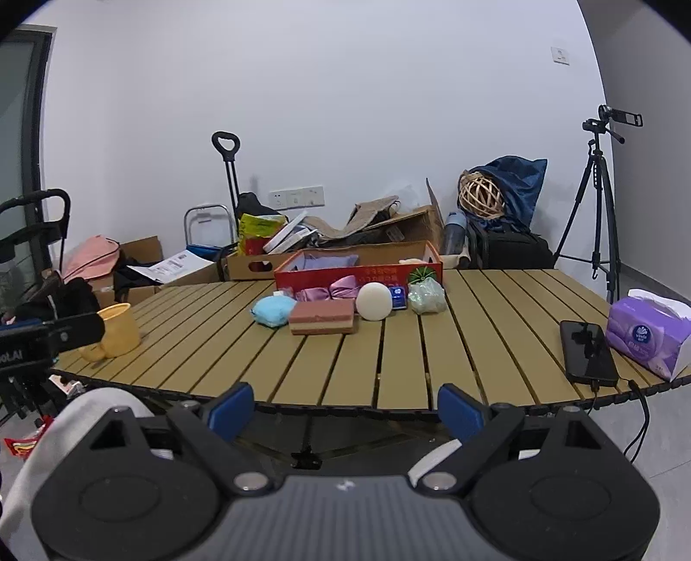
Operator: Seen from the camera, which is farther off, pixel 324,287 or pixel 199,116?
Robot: pixel 199,116
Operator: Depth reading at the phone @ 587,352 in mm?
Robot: 340
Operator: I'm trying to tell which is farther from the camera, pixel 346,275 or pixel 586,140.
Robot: pixel 586,140
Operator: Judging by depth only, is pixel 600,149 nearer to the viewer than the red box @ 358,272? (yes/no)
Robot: No
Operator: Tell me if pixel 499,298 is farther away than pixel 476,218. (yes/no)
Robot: No
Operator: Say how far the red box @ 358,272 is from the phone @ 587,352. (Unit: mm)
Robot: 421
